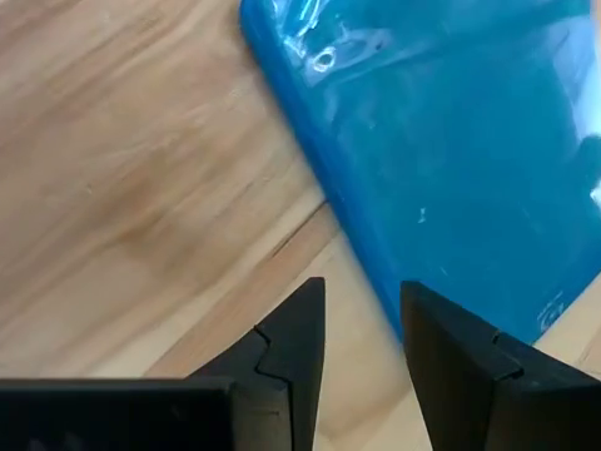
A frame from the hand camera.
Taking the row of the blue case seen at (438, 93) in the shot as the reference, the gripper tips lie below it.
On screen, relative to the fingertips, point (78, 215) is higher.
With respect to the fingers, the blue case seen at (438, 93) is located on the right.
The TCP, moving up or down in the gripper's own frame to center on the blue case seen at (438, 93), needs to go 2.0 inches up.
